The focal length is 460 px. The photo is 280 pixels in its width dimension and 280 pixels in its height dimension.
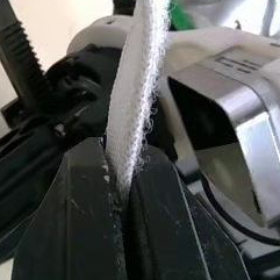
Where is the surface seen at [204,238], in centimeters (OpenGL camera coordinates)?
(0.9, -1.4, -6.8)

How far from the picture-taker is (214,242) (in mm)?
68

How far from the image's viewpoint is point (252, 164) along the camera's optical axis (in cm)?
11.2

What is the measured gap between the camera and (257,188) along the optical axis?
0.377ft

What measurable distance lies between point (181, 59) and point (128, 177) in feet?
0.228

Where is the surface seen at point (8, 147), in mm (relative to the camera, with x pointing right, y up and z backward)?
(-44, -2, -150)

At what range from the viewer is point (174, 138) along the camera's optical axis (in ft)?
0.537

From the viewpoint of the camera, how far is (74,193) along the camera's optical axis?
7.0 centimetres

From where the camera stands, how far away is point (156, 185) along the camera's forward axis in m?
0.073

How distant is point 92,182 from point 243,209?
6.6cm

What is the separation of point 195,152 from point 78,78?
5.0cm

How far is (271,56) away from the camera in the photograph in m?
0.117

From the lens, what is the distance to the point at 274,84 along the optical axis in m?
0.110

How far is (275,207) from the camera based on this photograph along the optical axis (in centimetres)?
11.8

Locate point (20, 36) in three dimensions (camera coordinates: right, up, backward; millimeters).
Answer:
(-44, 38, -162)
